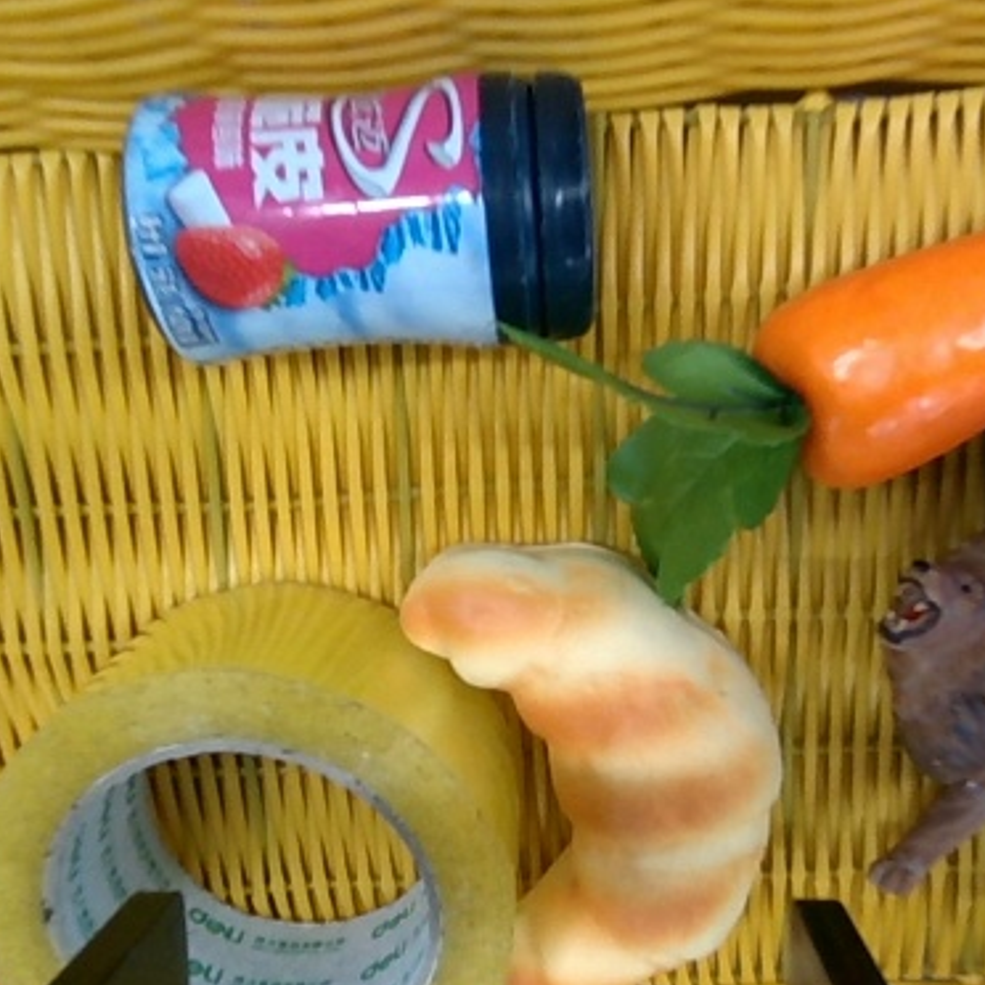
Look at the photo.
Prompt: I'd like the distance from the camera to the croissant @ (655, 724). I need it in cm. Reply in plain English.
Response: The croissant @ (655, 724) is at a depth of 20.8 centimetres.

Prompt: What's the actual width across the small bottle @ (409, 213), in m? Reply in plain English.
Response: The true width of the small bottle @ (409, 213) is 0.041 metres.

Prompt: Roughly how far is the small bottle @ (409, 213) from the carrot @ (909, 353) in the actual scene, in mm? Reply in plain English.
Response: distance from the small bottle @ (409, 213) to the carrot @ (909, 353) is roughly 93 millimetres

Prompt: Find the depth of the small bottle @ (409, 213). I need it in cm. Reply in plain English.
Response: The small bottle @ (409, 213) is at a depth of 16.9 centimetres.

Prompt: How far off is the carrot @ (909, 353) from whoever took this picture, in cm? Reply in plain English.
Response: The carrot @ (909, 353) has a depth from the camera of 18.8 centimetres.

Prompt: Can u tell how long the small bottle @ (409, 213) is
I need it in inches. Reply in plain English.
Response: End to end, the small bottle @ (409, 213) spans about 3.0 inches.

